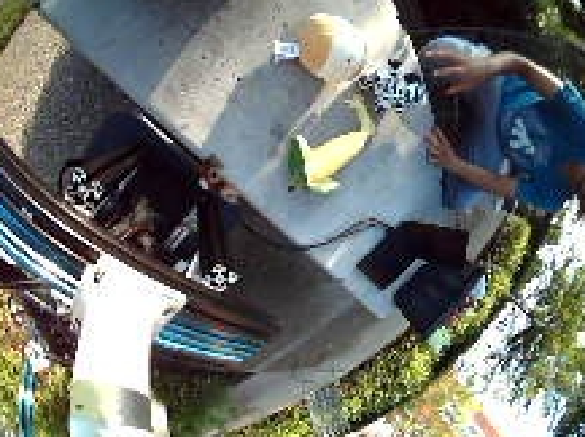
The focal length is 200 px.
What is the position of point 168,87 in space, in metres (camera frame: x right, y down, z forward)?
(-0.206, -0.225, 0.271)

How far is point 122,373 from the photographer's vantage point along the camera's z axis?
130 millimetres

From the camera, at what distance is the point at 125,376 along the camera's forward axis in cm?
13.1

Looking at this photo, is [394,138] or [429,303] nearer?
[394,138]

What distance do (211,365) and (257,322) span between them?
0.20 metres

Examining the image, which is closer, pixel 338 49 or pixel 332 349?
pixel 338 49

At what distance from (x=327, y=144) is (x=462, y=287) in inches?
38.54

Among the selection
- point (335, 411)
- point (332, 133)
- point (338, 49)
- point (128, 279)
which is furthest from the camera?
point (335, 411)

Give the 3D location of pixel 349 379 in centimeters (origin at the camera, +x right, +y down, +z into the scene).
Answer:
(146.2, 396.3, 406.1)

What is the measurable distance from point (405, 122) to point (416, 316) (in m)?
0.91

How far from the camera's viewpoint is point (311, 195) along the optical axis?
499 mm

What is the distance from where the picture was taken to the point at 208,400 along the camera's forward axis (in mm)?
1483

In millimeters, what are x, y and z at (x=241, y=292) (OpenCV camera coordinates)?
(-363, 526, 1356)

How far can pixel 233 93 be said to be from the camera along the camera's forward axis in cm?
32.0

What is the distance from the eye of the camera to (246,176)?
0.41m

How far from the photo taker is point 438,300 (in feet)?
2.75

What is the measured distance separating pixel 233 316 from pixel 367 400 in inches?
218.16

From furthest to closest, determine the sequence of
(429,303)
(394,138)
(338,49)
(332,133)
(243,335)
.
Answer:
(429,303) → (394,138) → (332,133) → (243,335) → (338,49)

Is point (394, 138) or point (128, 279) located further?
point (394, 138)

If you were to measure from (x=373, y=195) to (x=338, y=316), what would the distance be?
1.96 meters

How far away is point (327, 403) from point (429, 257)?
4519 millimetres

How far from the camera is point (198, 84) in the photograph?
290 mm

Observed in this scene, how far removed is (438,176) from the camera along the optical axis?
2.286ft
